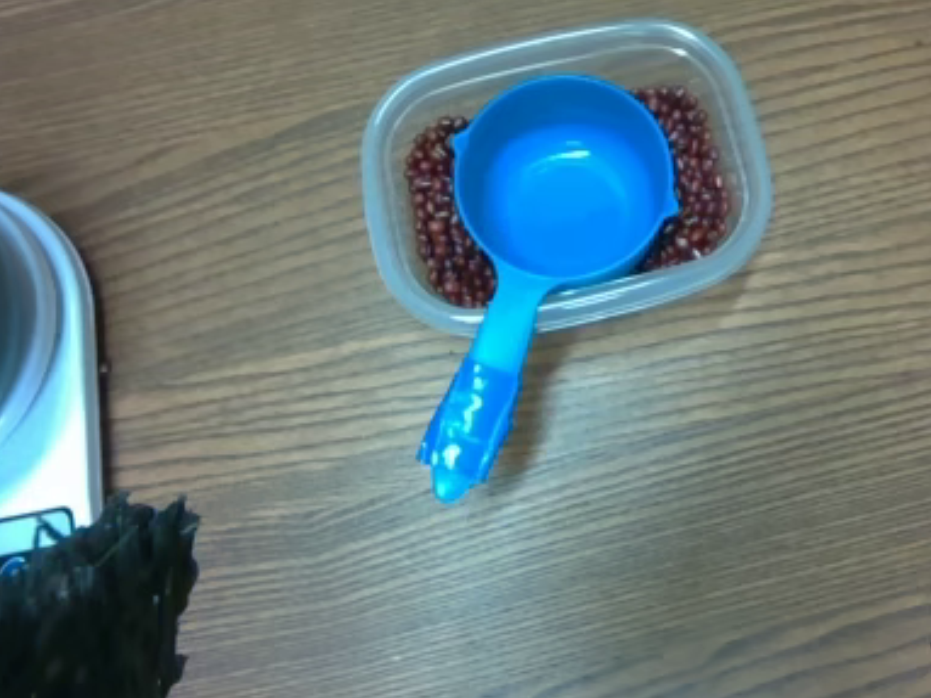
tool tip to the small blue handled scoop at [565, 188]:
27.8 cm
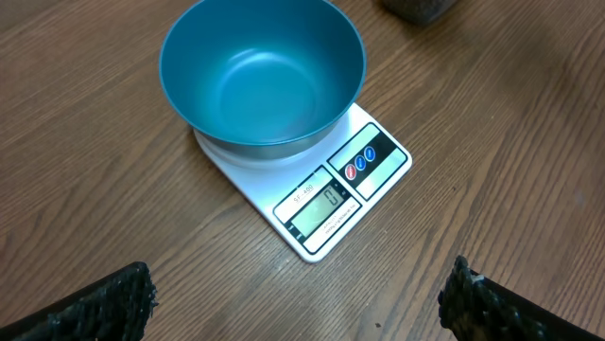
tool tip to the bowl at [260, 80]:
26.2 cm
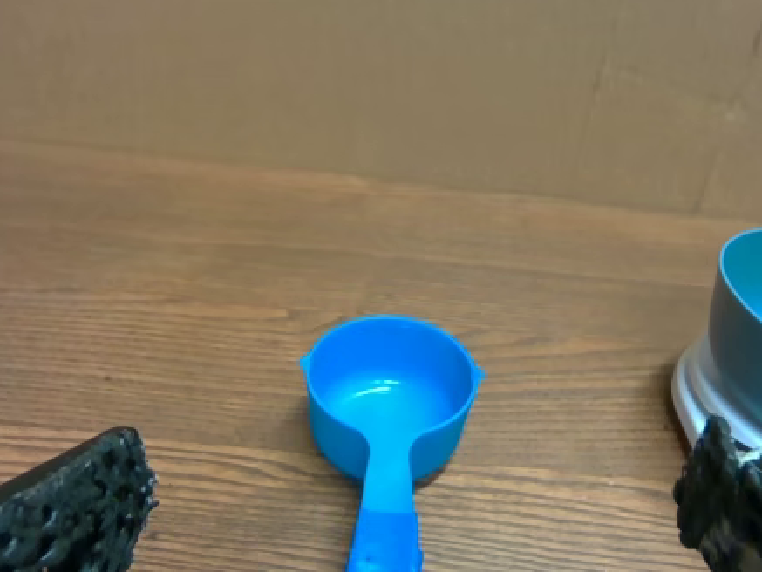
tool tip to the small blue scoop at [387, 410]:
23.2 cm
